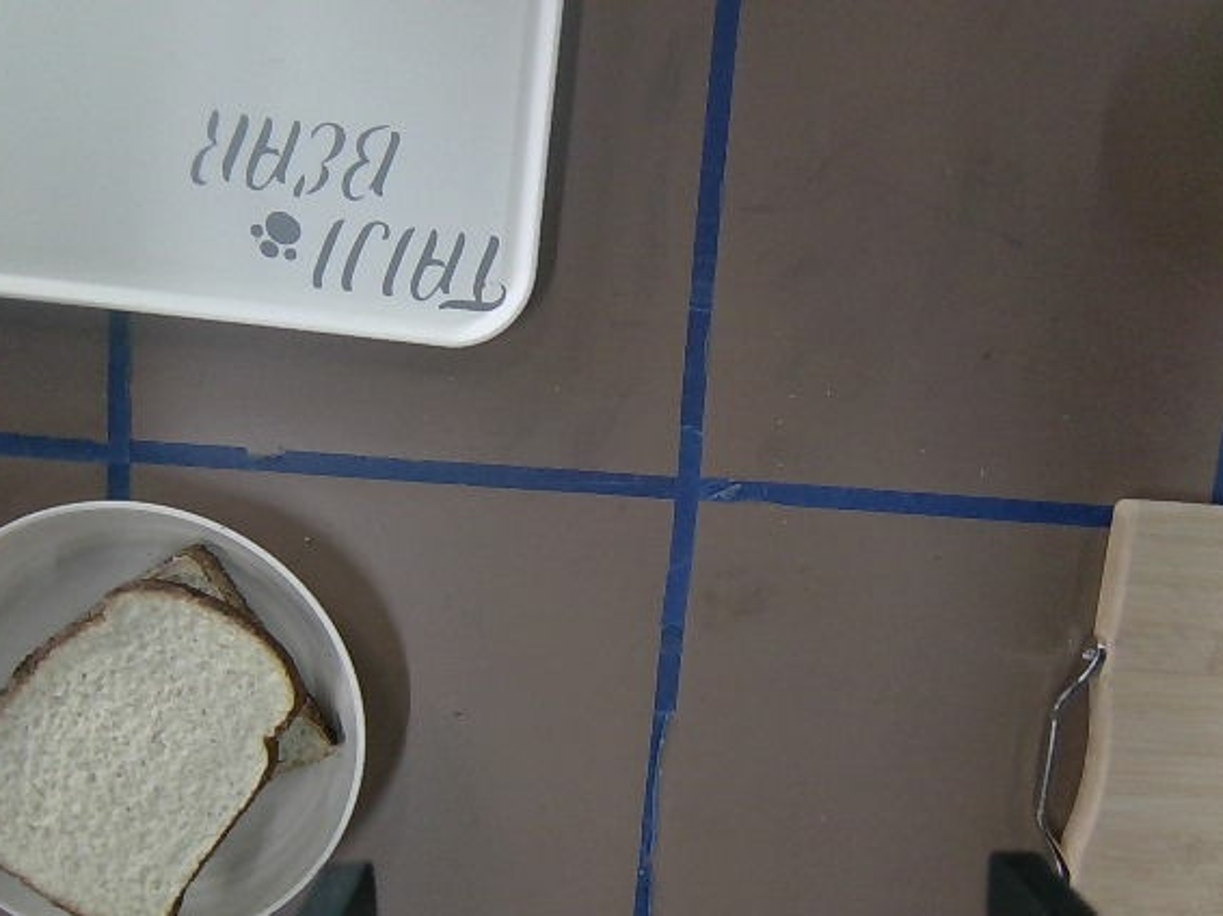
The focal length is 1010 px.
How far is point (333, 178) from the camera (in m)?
0.412
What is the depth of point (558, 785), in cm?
45.5
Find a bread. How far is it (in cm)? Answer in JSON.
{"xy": [124, 750], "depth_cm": 40.7}
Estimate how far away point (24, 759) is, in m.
0.403
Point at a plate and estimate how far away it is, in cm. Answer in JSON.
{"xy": [46, 567], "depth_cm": 43.2}
